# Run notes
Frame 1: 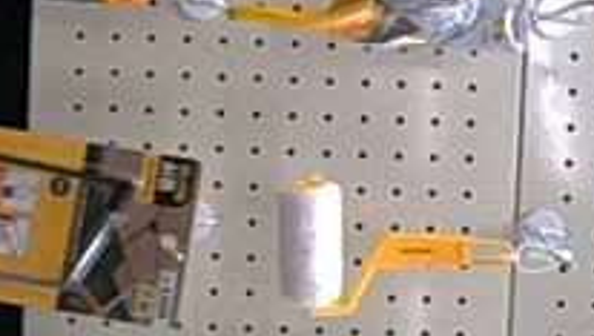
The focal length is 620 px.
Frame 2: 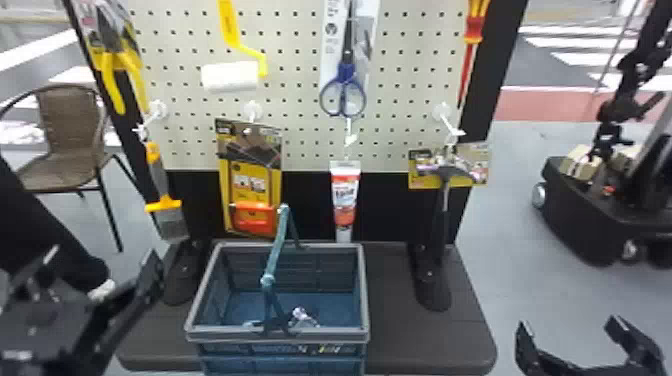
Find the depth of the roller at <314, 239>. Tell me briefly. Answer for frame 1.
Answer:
About 40 cm.
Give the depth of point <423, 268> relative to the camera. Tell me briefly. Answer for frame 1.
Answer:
Approximately 51 cm.
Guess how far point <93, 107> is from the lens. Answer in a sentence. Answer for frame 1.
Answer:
It's 49 cm away.
